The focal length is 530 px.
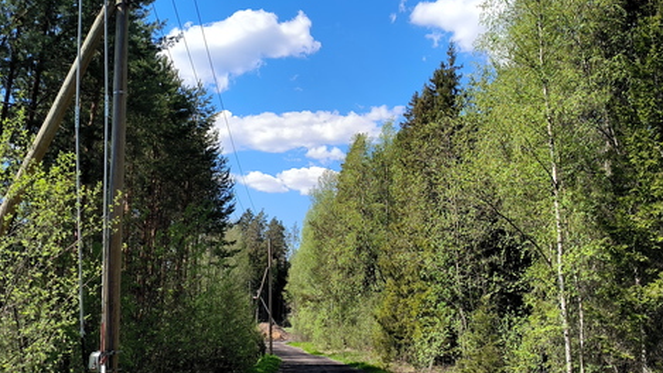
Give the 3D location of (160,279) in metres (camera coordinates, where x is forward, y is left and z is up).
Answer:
(15.76, 4.93, -2.67)

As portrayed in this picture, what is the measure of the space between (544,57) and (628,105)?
353cm

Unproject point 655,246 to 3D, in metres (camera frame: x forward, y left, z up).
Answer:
(12.47, -7.77, -1.44)

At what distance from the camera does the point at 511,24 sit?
12362mm

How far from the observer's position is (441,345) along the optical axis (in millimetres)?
18663

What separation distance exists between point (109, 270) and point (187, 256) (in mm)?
10230

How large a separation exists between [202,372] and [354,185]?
18.2 m

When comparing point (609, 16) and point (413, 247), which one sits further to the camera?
point (413, 247)

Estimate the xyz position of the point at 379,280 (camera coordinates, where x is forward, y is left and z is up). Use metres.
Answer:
(33.57, -3.08, -5.88)

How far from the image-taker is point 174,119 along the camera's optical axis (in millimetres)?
20334

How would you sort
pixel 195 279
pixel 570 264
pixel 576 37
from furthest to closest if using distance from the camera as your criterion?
pixel 195 279 > pixel 576 37 > pixel 570 264

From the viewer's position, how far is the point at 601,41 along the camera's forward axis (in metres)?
14.1

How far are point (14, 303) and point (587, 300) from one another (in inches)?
436

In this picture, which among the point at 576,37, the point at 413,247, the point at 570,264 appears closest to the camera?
the point at 570,264

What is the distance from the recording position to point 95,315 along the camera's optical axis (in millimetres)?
13073

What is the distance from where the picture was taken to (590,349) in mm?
11897

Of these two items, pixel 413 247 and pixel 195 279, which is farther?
pixel 413 247

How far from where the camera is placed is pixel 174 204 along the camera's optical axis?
2222 cm

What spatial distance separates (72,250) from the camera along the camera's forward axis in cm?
1149

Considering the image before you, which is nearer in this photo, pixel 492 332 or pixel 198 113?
pixel 492 332

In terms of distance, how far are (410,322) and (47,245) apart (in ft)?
56.7

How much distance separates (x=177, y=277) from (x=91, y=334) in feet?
12.5

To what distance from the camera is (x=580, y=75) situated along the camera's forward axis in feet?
40.4
